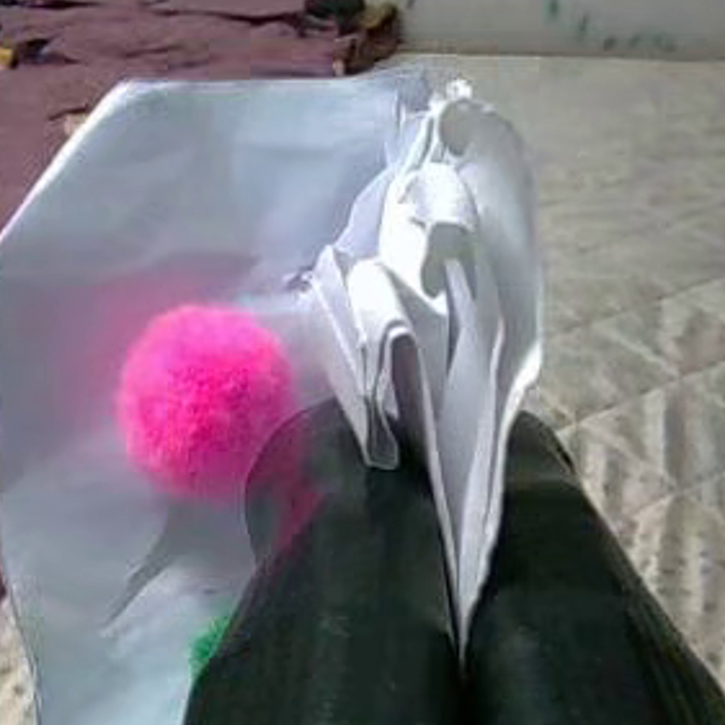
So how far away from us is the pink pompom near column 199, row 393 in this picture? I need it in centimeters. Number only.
10.9
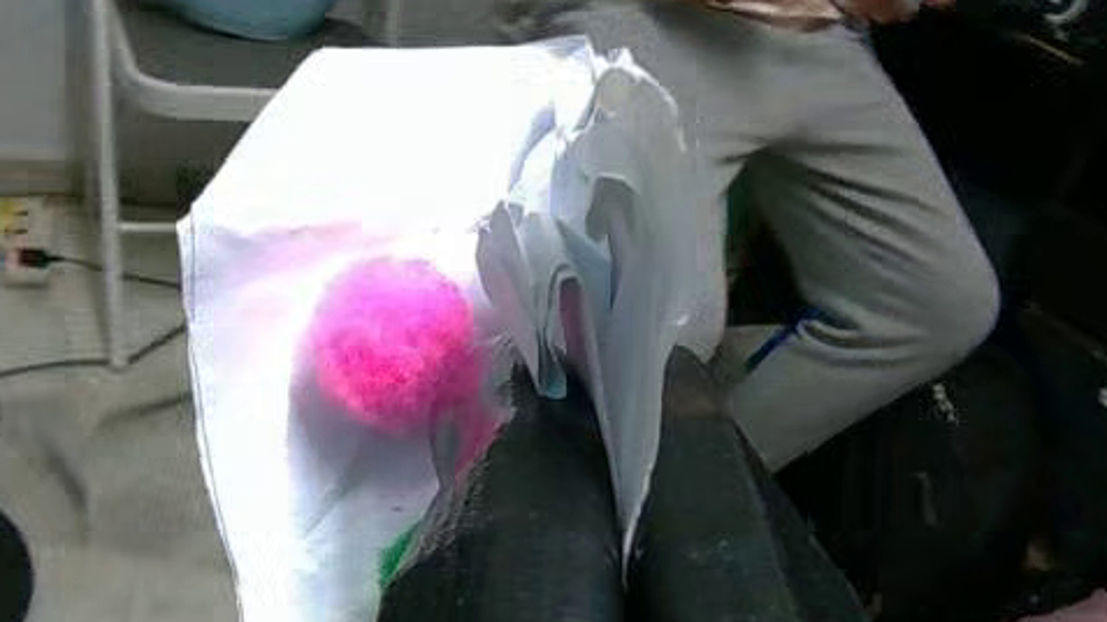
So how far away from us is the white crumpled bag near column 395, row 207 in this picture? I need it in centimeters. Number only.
12.2
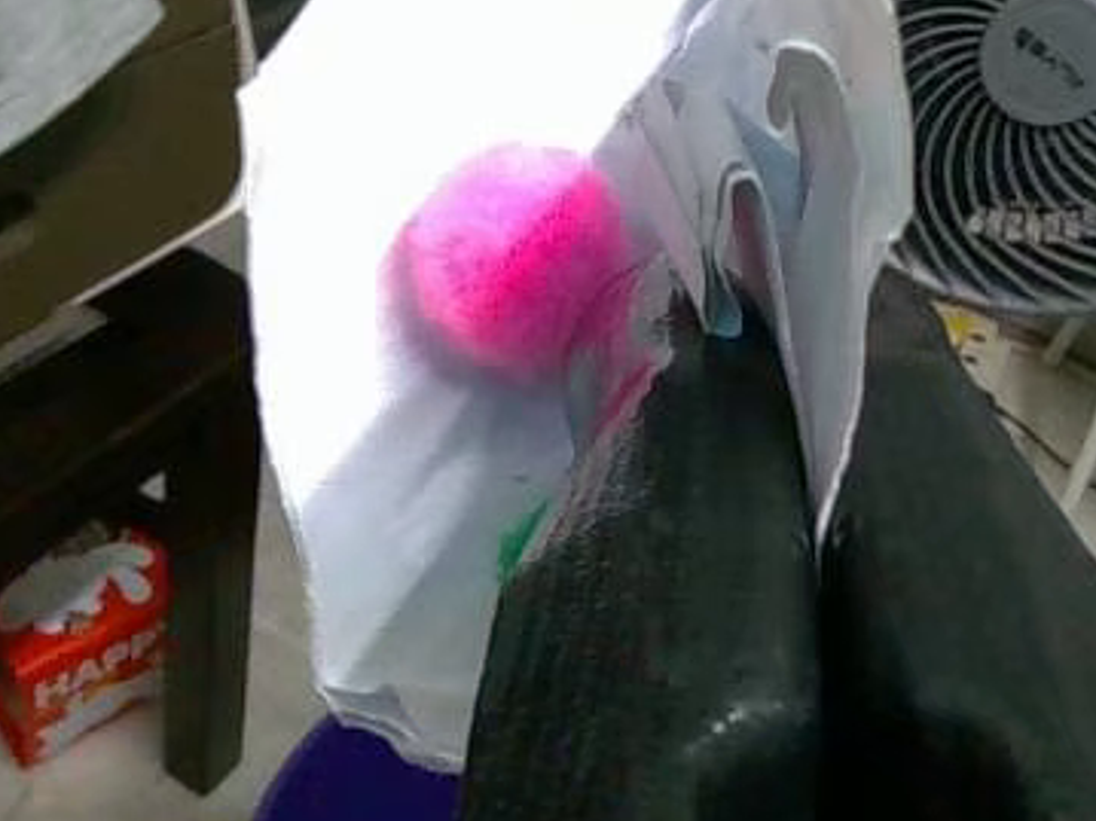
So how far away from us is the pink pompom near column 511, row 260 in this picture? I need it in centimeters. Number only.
11.2
